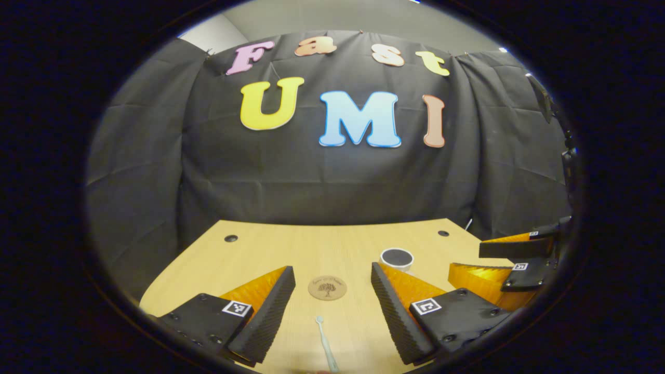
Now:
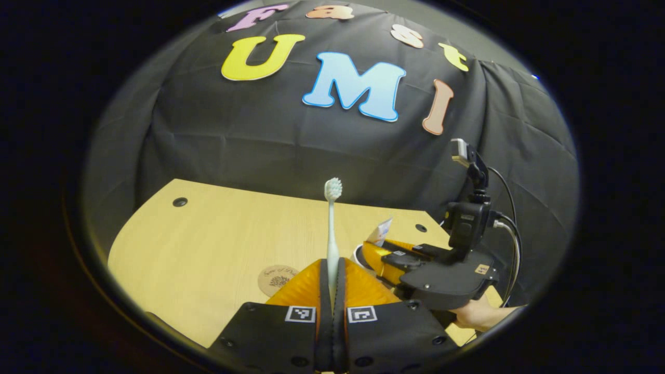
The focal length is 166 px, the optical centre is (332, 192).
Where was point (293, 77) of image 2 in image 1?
[306, 121]
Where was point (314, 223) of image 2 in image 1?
[348, 243]
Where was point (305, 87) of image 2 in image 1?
[318, 129]
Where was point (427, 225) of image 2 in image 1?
[449, 230]
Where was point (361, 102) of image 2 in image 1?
[368, 135]
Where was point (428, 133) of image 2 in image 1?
[431, 148]
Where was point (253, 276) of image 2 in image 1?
[304, 286]
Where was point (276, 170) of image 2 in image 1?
[309, 204]
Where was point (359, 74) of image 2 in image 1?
[359, 108]
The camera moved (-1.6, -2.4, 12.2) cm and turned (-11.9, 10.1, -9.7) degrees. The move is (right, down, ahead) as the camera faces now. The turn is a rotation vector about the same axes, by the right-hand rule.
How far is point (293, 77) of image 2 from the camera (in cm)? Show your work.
Match in image 1: (306, 121)
Lens distortion: too large to triangulate
Depth by eye: about 53.9 cm
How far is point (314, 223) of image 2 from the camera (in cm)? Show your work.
Match in image 1: (348, 243)
Lens distortion: too large to triangulate
Depth by eye: about 54.1 cm
